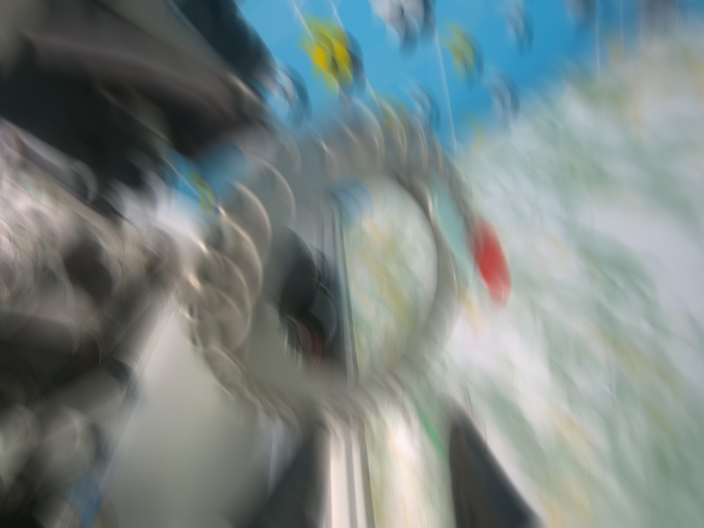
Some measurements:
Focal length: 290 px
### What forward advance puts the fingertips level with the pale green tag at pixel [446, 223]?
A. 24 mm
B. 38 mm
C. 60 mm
C

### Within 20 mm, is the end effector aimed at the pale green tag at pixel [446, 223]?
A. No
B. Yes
A

